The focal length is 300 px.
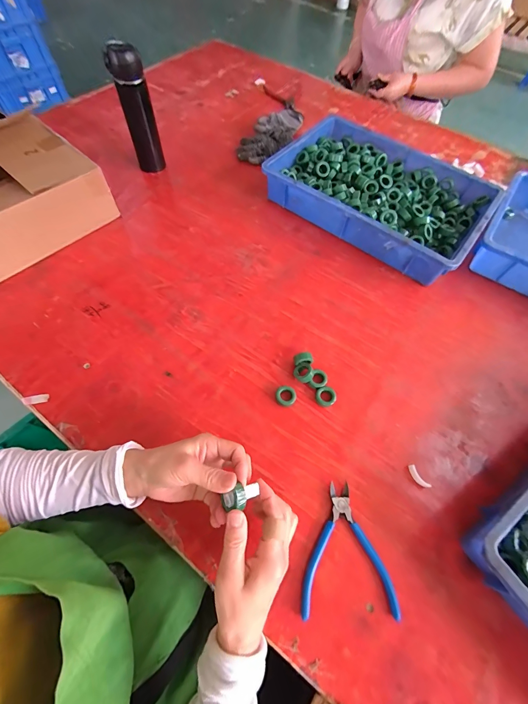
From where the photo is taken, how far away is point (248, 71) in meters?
1.000

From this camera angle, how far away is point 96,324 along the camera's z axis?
0.516 metres

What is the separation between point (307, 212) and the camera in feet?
2.073

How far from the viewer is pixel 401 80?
3.158 feet

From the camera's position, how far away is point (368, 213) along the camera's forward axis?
1.860ft

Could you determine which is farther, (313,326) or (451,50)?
(451,50)

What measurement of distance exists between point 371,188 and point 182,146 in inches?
19.59

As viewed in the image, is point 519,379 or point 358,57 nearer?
point 519,379

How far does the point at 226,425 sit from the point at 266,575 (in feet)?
0.658

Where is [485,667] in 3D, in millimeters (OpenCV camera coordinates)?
(245, 350, 331)

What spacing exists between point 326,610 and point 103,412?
1.279ft

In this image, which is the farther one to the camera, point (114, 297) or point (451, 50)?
point (451, 50)

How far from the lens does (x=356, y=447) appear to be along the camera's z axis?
0.437m

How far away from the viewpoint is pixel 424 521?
0.398 metres

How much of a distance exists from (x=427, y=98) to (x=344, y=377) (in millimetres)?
1161

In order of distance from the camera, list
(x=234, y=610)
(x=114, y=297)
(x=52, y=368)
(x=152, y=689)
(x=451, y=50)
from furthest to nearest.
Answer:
(x=451, y=50), (x=114, y=297), (x=52, y=368), (x=152, y=689), (x=234, y=610)

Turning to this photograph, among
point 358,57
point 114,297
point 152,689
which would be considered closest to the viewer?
point 152,689

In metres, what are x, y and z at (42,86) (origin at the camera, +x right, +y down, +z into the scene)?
(-1.343, -1.613, 1.815)

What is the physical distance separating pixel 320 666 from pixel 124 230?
29.62 inches

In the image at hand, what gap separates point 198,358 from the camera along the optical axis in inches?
19.32

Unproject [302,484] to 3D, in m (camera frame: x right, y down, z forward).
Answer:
(0.053, 0.182, 0.410)

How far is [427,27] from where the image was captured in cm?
88.8

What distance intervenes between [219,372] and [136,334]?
0.158m
